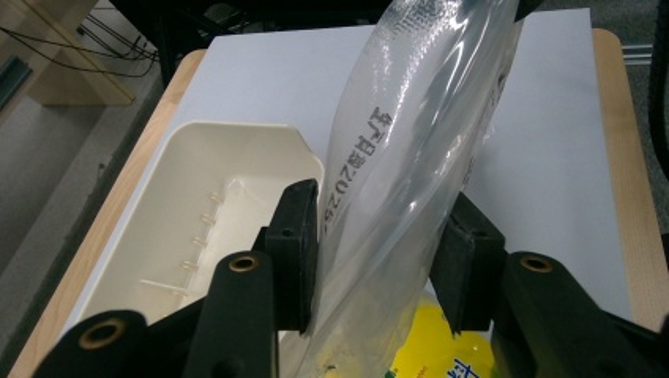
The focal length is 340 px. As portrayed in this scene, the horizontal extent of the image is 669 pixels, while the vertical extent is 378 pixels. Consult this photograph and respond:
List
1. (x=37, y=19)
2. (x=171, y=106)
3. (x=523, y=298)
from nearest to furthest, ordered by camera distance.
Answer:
(x=523, y=298)
(x=171, y=106)
(x=37, y=19)

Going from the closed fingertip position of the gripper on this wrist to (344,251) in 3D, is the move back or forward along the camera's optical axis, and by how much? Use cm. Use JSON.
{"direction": "back", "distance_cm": 2.9}

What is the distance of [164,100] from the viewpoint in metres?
0.516

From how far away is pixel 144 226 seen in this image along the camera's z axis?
28.9cm

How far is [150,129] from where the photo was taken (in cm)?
48.9

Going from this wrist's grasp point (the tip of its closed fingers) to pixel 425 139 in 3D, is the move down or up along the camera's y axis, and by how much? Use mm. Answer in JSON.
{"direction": "up", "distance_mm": 18}

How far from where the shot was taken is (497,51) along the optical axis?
73mm

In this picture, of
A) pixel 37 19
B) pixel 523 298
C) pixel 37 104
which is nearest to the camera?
pixel 523 298

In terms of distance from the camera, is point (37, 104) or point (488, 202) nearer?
point (488, 202)

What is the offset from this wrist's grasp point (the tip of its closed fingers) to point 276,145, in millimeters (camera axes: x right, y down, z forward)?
(-62, -45, 197)

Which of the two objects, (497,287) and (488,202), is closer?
(497,287)

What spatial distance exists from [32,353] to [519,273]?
0.491 m

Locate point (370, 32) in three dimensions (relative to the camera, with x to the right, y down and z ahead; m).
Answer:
(0.049, -0.206, 0.449)

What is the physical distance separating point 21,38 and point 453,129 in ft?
5.084

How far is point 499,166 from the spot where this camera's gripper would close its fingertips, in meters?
0.253

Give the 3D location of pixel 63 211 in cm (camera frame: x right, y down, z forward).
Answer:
(-102.7, 9.0, 129.1)

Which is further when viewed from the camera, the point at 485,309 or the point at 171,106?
the point at 171,106

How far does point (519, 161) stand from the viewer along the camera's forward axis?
0.315m

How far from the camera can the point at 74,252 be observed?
1189 millimetres

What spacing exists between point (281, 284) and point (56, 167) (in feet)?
5.815

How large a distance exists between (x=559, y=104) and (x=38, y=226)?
1.661 meters

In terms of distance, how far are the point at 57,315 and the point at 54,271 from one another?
40.89 inches

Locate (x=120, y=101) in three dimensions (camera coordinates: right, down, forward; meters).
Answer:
(-0.933, -0.382, 1.489)

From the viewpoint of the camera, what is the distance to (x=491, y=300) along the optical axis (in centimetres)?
7.6

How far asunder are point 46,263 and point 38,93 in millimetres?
866

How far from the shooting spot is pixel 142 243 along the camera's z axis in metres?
0.288

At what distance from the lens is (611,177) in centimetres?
29.2
